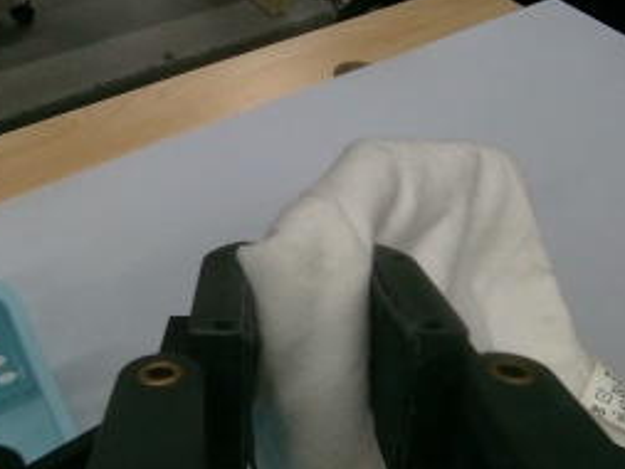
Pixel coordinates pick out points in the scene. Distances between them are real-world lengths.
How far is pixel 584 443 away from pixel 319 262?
0.046m

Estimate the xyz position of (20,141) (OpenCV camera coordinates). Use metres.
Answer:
(-0.233, -0.074, 0.406)

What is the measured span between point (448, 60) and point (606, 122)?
0.140 metres

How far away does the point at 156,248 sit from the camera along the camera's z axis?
33.2 centimetres

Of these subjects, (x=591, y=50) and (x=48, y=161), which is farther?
(x=591, y=50)

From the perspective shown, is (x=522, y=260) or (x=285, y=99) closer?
(x=522, y=260)

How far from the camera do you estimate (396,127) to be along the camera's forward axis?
1.437ft

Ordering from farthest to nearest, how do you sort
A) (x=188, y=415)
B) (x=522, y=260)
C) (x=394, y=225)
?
(x=522, y=260), (x=394, y=225), (x=188, y=415)

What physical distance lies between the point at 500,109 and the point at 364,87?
11.3cm

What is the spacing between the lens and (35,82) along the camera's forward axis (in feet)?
4.504

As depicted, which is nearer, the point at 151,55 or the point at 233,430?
the point at 233,430

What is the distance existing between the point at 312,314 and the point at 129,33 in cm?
168.5

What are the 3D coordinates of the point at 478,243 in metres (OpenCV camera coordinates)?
(0.043, 0.003, 0.149)

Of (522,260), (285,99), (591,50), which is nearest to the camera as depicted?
(522,260)

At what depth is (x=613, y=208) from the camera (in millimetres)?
406

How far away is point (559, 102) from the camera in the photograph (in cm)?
48.3

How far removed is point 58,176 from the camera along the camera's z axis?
389mm

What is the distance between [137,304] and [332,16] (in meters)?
1.610

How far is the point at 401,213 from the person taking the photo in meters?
0.121

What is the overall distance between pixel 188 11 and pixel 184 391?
1803mm

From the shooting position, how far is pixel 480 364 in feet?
0.244

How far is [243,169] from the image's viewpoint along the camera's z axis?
387 mm

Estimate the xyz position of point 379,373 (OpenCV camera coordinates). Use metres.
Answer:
(0.011, 0.023, 0.090)
